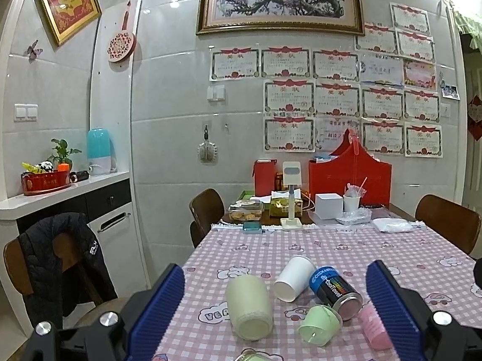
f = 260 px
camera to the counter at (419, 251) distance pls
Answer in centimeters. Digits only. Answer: 68.6
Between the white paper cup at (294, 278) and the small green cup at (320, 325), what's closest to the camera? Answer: small green cup
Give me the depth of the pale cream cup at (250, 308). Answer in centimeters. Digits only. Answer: 37.8
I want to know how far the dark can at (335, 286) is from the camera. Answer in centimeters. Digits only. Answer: 43.6
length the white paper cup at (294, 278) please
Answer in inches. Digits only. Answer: 4.2
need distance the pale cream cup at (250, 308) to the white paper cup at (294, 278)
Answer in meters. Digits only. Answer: 0.140
